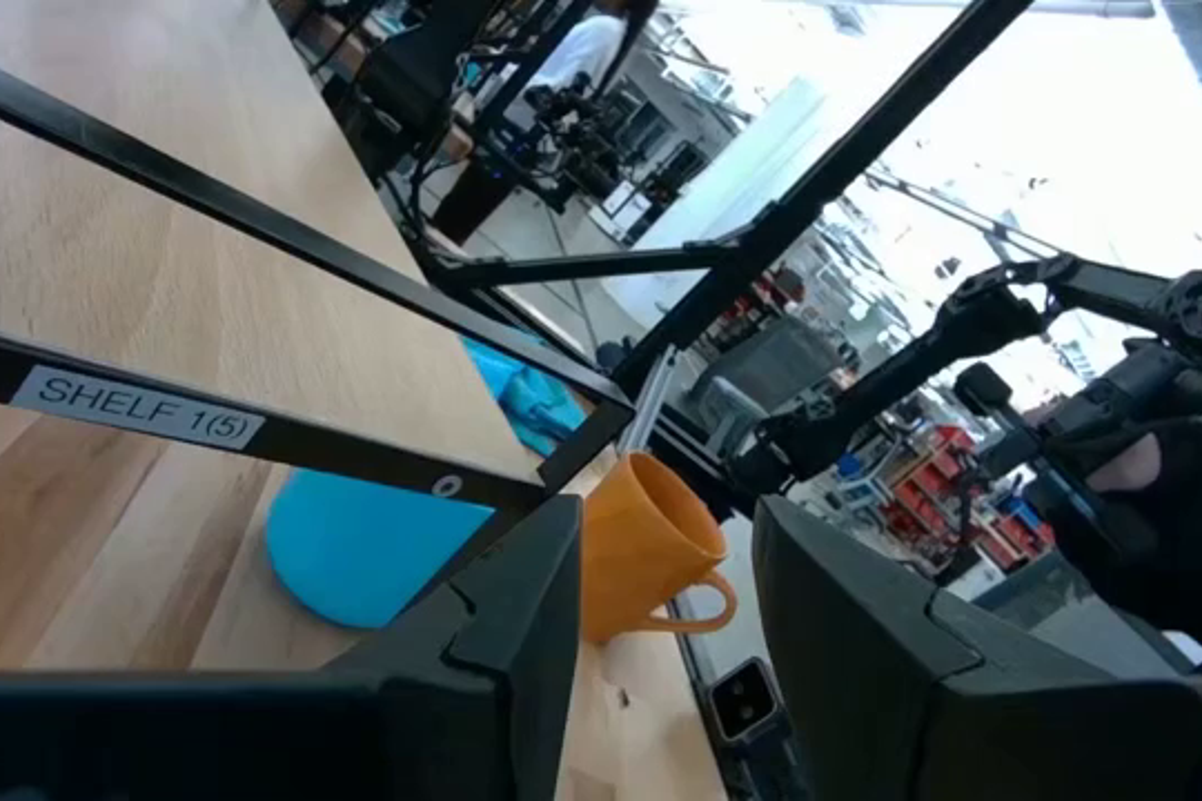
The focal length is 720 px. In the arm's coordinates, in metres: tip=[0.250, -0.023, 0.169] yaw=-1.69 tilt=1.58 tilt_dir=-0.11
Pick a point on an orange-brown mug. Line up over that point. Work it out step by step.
Orange-brown mug: pixel (651, 537)
Going straight down, the gripper lands at: (467, 732)
Gap right in the image ≈ 0.113 m
Gap up in the image ≈ 0.277 m
Image right, in the arm's axes = (cos(yaw), sin(yaw)) = (cos(-1.69), sin(-1.69)) = (-0.119, -0.993)
Image up, in the arm's axes = (-sin(yaw), cos(yaw)) = (0.993, -0.119)
Move = gap right · image right + gap up · image up = 0.113 · (-0.119, -0.993) + 0.277 · (0.993, -0.119) = (0.262, -0.145) m
Target = tip + move = (0.250, -0.023) + (0.262, -0.145) = (0.512, -0.168) m
Length of the move = √(0.262² + (-0.145)²) = 0.299 m
Lined up already (within 0.02 m)? 0.299 ≥ 0.02, so no
